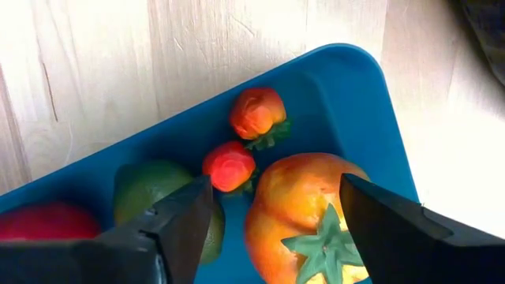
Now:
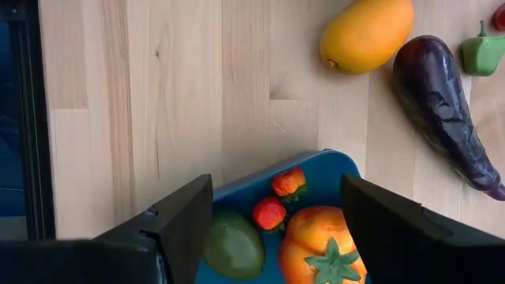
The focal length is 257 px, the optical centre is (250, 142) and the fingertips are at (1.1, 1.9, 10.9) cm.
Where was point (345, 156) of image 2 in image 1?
[359, 52]
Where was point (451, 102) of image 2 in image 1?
out of view
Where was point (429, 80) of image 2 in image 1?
out of view
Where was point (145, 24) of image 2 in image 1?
out of view
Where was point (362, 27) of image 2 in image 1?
out of view
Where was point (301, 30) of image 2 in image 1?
out of view
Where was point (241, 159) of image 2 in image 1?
[183, 85]
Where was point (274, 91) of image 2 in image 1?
out of view
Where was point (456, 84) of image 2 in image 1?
out of view
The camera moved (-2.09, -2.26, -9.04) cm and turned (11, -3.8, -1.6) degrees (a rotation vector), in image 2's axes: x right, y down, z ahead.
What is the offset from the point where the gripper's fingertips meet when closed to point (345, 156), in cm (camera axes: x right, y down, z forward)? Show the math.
In image 1: (359, 52)
Lens distortion: small
Without the rotation = (359, 52) rotated by (-11, 3.8, 1.6) degrees = (376, 106)
Parallax in y = 106 - 156 = -50 px
Pixels from centre = 106 - 142 = -36 px
Depth = (focal length × move down - pixels from centre × move ahead) / parallax = (257 × (-2.26) - (-36) × (-9.04)) / (-50) = (-580.82 - 325.44) / (-50) = -906.26 / (-50) = 18.1 cm
Right of the camera = (x - centre x) × depth / focal length = (345 - 250) × 18.1 / 257 = 6.7 cm
Down from the camera = (y - centre y) × depth / focal length = (156 - 142) × 18.1 / 257 = 1.0 cm
Offset = (right, down, depth) - fingertips = (6.7, 1.0, 18.1) - (1.1, 1.9, 10.9) = (5.6, -0.9, 7.2) cm
Would closing now pinch that exact spot? no
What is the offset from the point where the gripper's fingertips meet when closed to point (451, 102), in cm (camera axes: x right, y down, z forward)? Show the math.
In image 1: out of view, so can't triangulate
Estimated depth ≈ 20.1 cm
Right of the camera ≈ 16.0 cm
Down from the camera ≈ -3.2 cm
Offset = (right, down, depth) - fingertips = (16.0, -3.2, 20.1) - (1.1, 1.9, 10.9) = (14.9, -5.1, 9.2) cm
Would closing now pinch that exact spot? no
